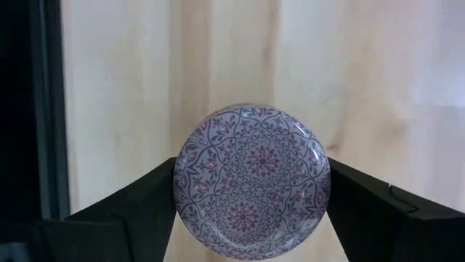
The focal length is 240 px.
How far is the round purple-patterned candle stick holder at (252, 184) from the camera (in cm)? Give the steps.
Real size ~ 5.9 cm
Edge pixels: (208, 248), (294, 118)
Apparent size = sqrt((294 - 208)**2 + (248 - 118)**2) = 156 px
Distance from the camera = focal length * real size / apparent size = 240 * 5.9 / 156 = 9.1 cm
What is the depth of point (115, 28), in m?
0.152
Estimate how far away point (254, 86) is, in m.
0.155
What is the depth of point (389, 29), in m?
0.149
